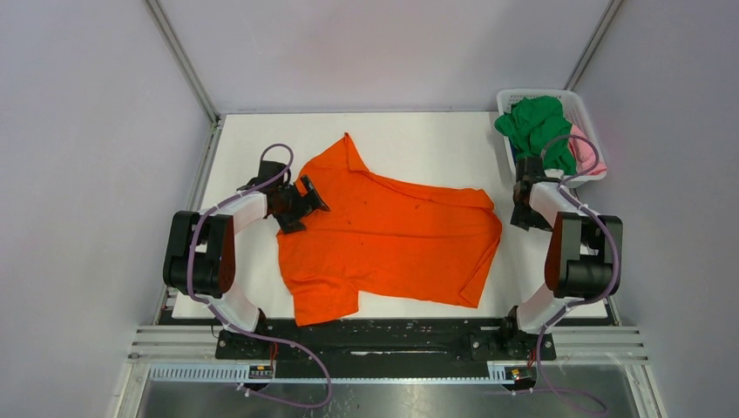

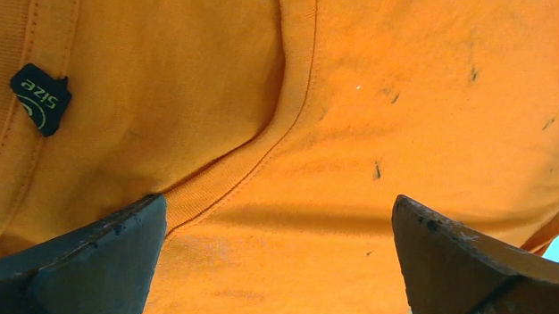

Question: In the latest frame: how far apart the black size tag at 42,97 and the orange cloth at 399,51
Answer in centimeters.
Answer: 14.6 centimetres.

